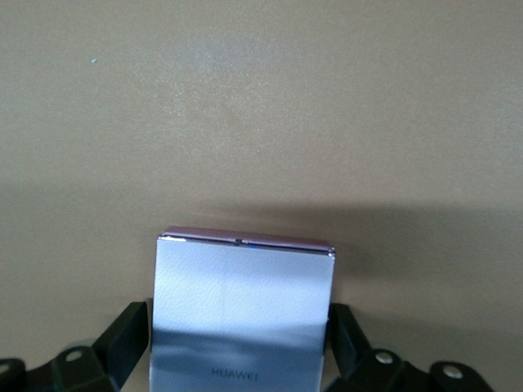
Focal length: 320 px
how far away is the phone seen at (242,314) from the camera in this shot
Give it in millimetres. Digits only. 132
